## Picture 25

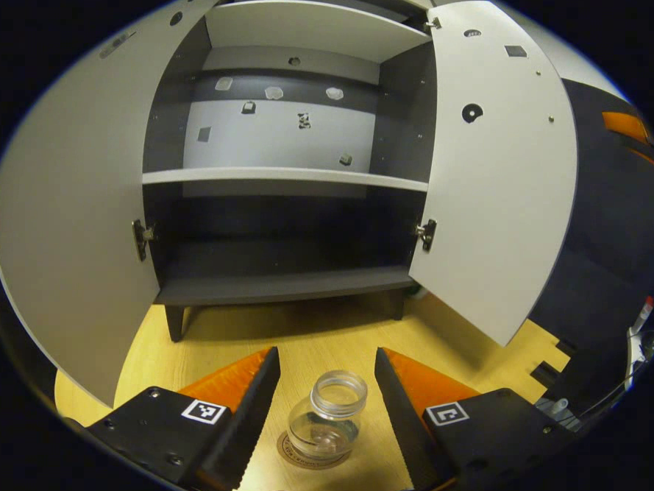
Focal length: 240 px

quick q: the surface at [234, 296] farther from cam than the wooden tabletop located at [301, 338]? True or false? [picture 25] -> False
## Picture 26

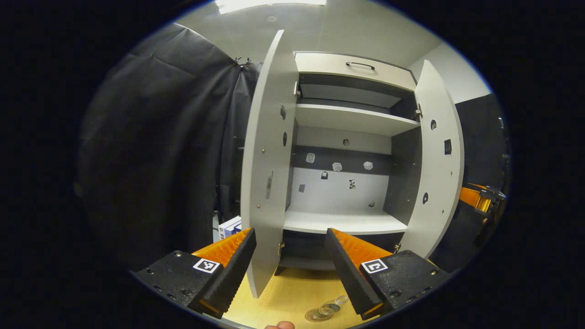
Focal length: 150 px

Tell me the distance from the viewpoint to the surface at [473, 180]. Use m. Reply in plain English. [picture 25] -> 0.279 metres or so.
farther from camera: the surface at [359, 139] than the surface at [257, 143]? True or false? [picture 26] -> True
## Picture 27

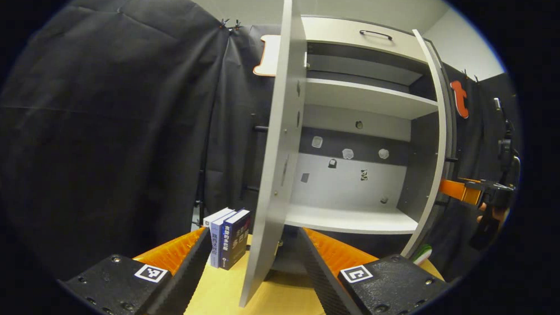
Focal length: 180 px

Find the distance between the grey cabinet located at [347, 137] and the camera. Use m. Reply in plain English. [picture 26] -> That's 0.654 metres.
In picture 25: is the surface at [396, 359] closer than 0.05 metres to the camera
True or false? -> False
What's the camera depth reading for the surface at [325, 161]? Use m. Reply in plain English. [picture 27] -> 0.704 metres.
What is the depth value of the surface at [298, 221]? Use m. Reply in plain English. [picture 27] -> Looks like 0.461 metres.
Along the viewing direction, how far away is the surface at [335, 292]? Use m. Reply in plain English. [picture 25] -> Around 0.356 metres.
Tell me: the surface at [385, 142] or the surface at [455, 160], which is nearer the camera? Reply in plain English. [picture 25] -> The surface at [455, 160] is in front.
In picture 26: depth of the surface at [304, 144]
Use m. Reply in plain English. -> 0.697 metres, roughly.
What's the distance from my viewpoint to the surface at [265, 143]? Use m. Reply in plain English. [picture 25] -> Around 0.504 metres.
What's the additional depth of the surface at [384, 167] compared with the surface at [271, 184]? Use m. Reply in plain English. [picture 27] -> That's about 0.434 metres.
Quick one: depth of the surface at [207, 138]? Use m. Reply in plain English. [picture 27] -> That's 0.786 metres.
